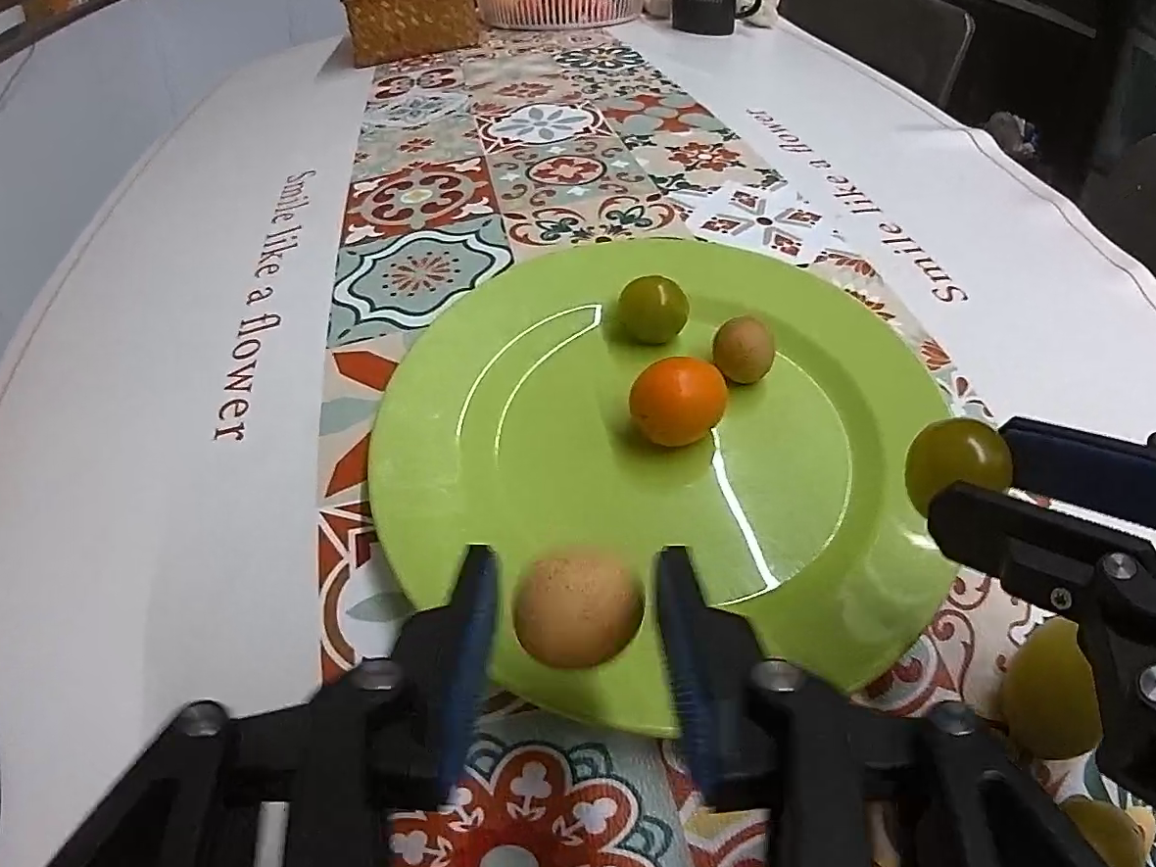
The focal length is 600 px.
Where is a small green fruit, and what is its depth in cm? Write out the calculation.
Pixel: (652, 307)
Opposite edges: (615, 311), (689, 311)
Size in pixels = 689 − 615 = 74 px
True size ≈ 3.0 cm
Depth = focal length × true size / size in pixels = 600 × 3.0 / 74 = 24.3 cm
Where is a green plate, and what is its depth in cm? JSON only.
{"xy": [486, 452], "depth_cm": 21.5}
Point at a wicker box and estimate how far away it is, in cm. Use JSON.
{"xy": [412, 13], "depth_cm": 57.6}
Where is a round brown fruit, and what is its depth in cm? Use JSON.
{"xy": [579, 610], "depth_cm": 10.5}
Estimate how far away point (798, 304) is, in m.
0.251
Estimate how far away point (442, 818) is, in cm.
14.0
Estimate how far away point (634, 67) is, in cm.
54.0
